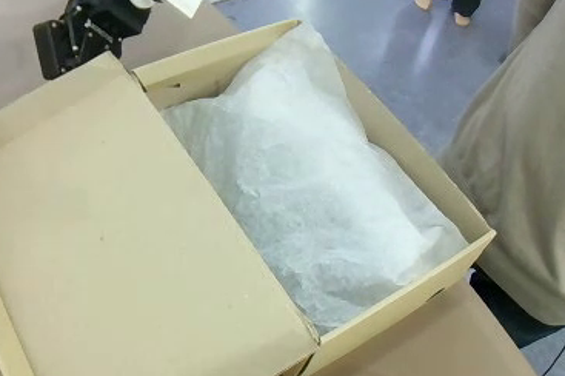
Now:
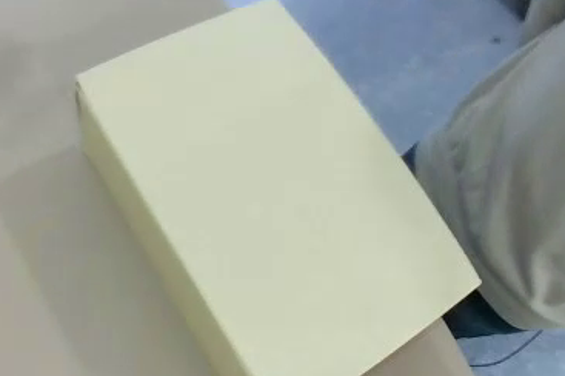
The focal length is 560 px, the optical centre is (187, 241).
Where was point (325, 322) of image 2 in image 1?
[366, 261]
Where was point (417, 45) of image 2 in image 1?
[430, 112]
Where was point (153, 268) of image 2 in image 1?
hidden
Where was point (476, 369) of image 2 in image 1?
out of view
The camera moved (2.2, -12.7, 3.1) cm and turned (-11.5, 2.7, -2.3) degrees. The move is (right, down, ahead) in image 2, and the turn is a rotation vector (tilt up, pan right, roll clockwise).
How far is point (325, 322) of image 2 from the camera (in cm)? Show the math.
Same point in image 1: (366, 261)
Lens distortion: too large to triangulate
Estimated depth ≈ 40.9 cm
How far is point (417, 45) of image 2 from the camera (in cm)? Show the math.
Same point in image 1: (430, 112)
Lens distortion: too large to triangulate
Estimated depth ≈ 186.9 cm
